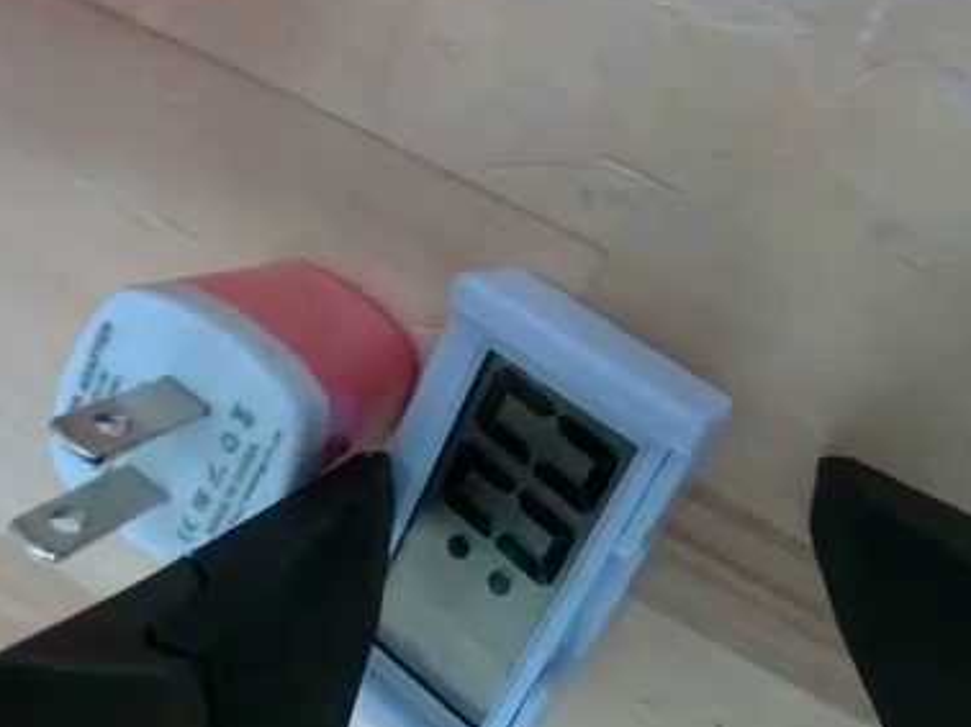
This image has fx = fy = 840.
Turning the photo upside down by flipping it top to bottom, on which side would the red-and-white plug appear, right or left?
left
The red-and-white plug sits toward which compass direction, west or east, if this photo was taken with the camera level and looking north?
west
